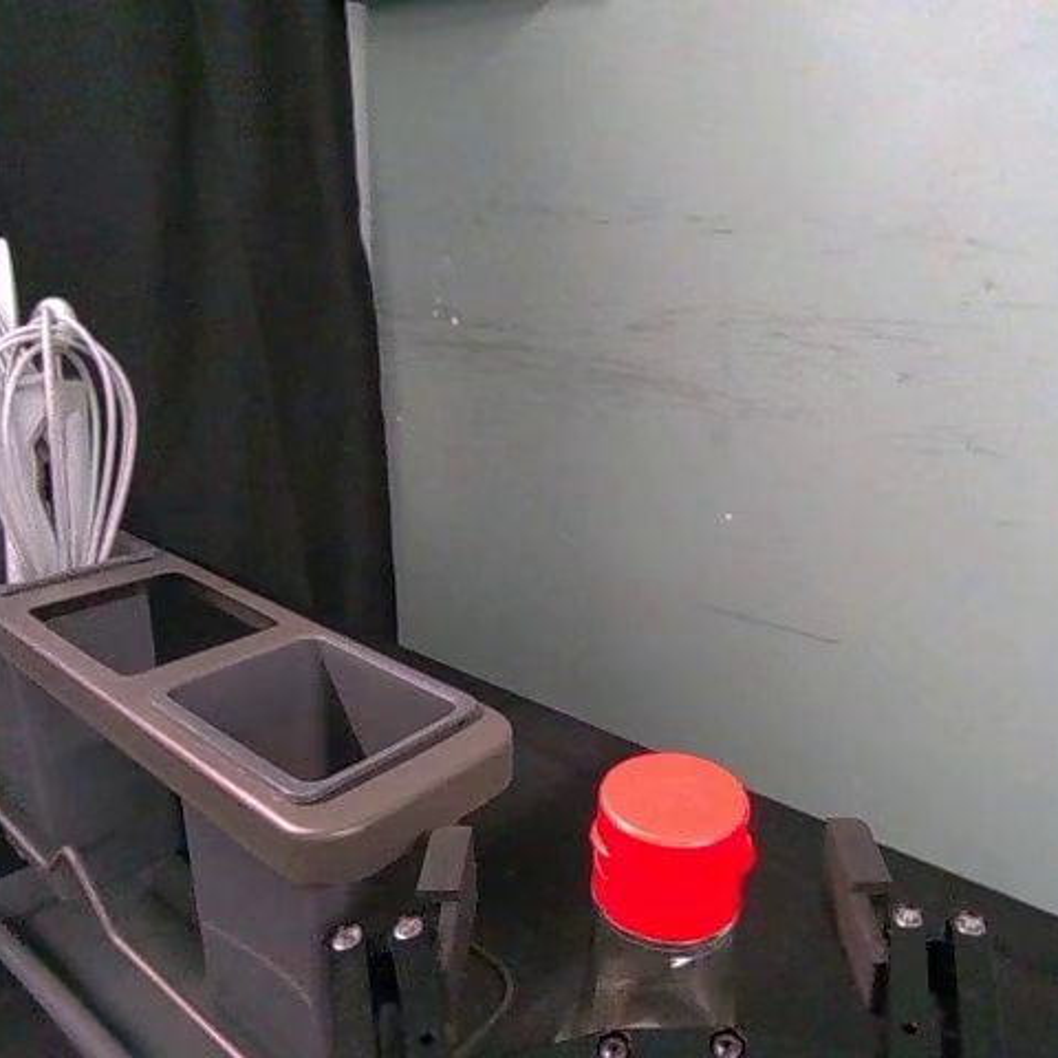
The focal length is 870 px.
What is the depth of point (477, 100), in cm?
79.8
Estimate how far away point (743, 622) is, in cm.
78.5
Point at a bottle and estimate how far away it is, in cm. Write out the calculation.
Pixel: (671, 843)
Endpoints: (592, 893), (738, 911)
Apparent size = sqrt((738 - 592)^2 + (911 - 893)^2) = 147 px
Real size: about 2.8 cm
Depth = focal length * real size / apparent size = 870 * 2.8 / 147 = 16.6 cm
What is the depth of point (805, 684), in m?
0.77
